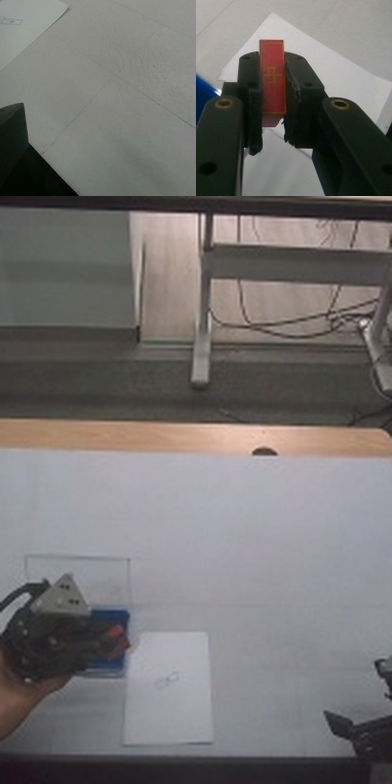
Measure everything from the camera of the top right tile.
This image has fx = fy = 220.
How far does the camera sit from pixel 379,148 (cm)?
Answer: The camera is 6.6 centimetres from pixel 379,148.
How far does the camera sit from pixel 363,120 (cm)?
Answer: The camera is 7.7 centimetres from pixel 363,120.
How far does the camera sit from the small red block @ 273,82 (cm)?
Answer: The camera is 10.6 centimetres from the small red block @ 273,82.
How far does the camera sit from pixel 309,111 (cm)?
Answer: The camera is 8.9 centimetres from pixel 309,111.
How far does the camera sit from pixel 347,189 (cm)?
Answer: The camera is 6.6 centimetres from pixel 347,189.
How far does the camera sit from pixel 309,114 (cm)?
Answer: The camera is 9.0 centimetres from pixel 309,114.
